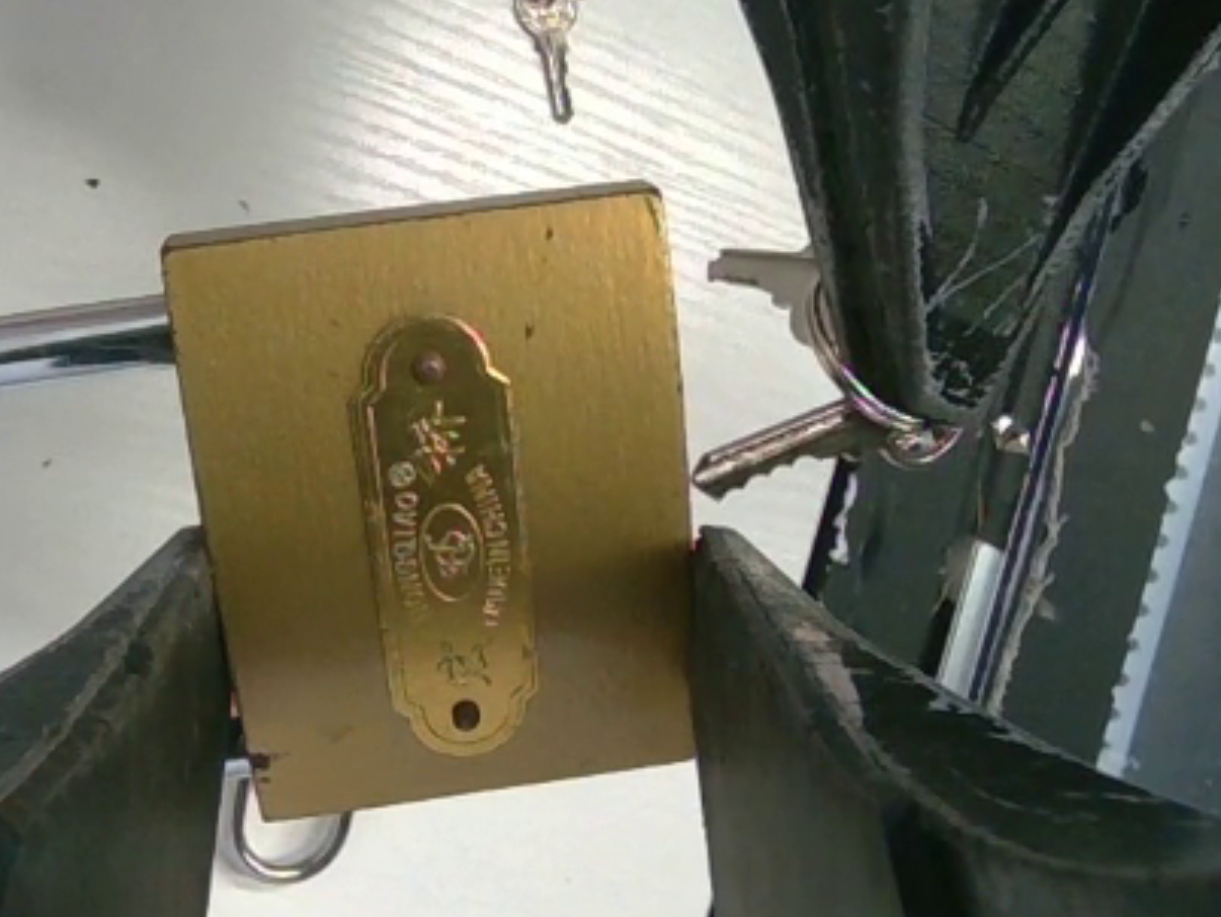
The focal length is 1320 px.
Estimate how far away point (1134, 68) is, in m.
0.14
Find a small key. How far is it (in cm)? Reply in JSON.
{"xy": [545, 13], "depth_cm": 31.2}
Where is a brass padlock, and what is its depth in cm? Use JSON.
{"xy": [429, 347], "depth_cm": 13.0}
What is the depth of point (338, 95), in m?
0.30
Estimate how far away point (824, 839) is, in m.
0.09
